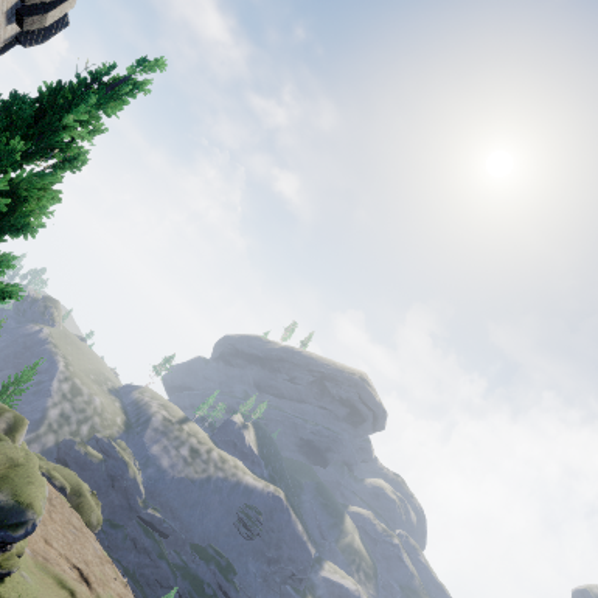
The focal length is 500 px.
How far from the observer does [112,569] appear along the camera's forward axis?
2452 inches

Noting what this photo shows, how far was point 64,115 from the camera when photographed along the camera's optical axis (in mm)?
6775

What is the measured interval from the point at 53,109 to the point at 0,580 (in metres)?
41.1

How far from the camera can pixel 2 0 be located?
12426 mm

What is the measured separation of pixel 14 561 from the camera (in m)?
38.9

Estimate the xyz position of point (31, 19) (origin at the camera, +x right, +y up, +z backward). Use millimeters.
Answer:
(-7860, 8403, -14211)

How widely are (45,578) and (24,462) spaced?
1038 centimetres

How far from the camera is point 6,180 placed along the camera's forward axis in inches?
269

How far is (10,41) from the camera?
53.5 feet

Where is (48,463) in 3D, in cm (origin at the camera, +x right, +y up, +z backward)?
(-3290, -2078, -7205)

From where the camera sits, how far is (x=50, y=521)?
59229 millimetres

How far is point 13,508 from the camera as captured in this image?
122 feet

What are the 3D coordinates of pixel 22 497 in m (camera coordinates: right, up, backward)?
(-18.95, -13.16, -37.96)

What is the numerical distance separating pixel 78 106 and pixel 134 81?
1.08 meters

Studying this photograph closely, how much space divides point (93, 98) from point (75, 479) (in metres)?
75.3

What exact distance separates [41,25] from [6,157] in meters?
12.1

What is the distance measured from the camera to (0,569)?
3779cm
